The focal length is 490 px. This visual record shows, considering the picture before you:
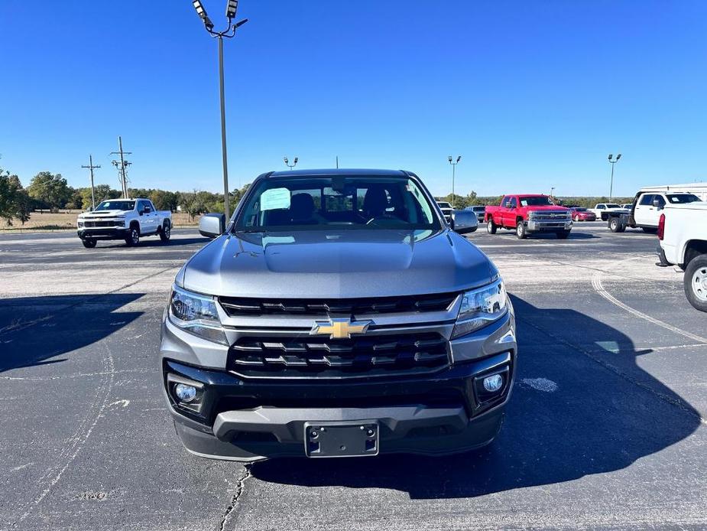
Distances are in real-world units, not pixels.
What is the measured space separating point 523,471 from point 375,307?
4.84 feet

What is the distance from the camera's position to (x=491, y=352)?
2.51 meters

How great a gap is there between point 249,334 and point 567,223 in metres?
20.8

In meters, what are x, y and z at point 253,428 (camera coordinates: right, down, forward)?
(-0.48, 0.78, 2.35)

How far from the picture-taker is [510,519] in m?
2.51

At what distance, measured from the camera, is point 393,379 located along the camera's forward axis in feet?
7.70

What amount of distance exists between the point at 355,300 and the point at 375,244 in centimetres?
74

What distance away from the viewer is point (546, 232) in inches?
850

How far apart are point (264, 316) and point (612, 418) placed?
2804 millimetres

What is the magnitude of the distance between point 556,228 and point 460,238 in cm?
1893

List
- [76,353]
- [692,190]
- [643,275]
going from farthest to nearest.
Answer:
1. [692,190]
2. [643,275]
3. [76,353]

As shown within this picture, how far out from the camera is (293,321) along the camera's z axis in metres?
2.35

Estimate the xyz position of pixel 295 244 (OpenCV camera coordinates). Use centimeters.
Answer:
(-36, -13, 309)

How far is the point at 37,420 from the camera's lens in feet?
12.3

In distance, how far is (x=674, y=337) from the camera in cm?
573

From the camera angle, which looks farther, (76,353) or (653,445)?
(76,353)

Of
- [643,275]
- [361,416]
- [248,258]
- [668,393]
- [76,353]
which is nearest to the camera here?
[361,416]

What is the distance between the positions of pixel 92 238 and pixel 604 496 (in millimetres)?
20165

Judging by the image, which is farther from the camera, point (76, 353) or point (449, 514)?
point (76, 353)

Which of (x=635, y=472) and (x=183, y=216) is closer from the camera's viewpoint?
(x=635, y=472)

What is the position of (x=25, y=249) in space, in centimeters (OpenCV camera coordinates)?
(-1262, -60, 1895)

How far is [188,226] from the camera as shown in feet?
134

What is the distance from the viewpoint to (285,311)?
240 centimetres
